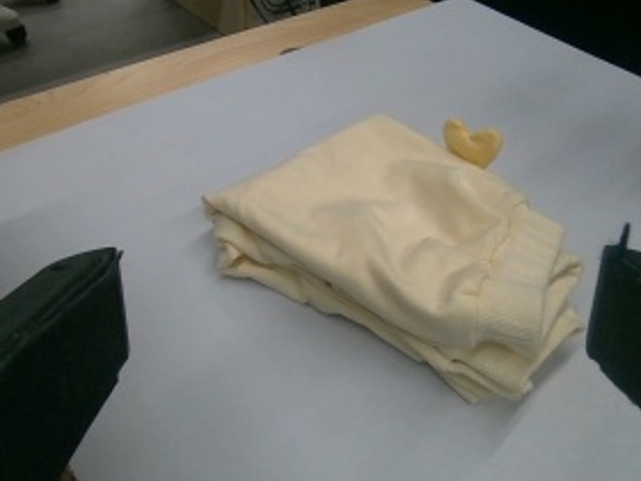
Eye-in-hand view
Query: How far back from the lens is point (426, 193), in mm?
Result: Approximately 316 millimetres
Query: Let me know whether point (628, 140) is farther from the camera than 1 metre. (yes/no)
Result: No
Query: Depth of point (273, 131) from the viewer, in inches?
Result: Approximately 15.8 inches
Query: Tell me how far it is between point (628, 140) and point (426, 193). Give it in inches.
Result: Approximately 9.7 inches
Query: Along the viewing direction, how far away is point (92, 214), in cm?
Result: Approximately 32.0 centimetres
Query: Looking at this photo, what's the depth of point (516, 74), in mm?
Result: Approximately 506 millimetres
